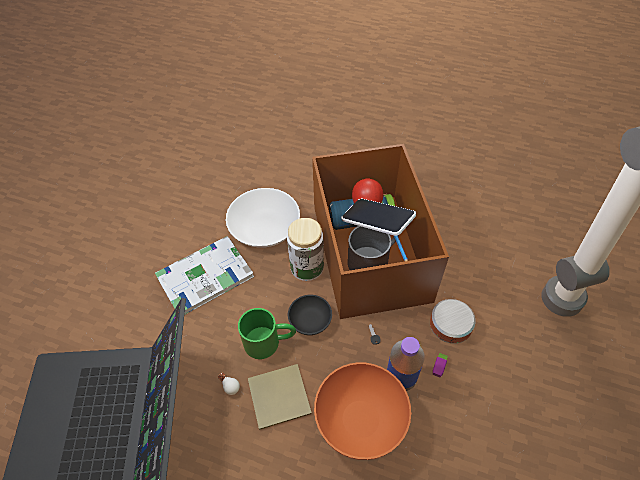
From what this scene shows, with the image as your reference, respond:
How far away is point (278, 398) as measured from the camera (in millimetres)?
964

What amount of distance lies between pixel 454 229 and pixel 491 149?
29.0cm

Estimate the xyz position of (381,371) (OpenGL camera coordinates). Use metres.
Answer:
(0.111, -0.238, -0.942)

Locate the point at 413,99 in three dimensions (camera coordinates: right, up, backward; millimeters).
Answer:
(263, 395, -1467)

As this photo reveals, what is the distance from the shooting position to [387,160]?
114.6 cm

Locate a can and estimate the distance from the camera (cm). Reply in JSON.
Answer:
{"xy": [452, 321], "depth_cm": 101.9}

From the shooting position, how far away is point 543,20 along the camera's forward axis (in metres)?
1.687

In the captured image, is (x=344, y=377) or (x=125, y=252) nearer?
(x=344, y=377)

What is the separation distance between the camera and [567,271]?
0.981m

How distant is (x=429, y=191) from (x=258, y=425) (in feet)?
2.207

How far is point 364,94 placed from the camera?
4.869ft

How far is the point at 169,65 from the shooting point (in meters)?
1.581

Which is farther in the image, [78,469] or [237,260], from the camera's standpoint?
[237,260]

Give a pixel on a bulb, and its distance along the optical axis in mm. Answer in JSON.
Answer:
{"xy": [229, 384], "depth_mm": 957}

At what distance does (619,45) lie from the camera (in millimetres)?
1600

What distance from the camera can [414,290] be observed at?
102.5cm

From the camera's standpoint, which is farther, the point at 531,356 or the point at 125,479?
the point at 531,356

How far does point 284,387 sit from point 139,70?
43.09 inches

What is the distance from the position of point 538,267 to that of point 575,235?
13.4cm
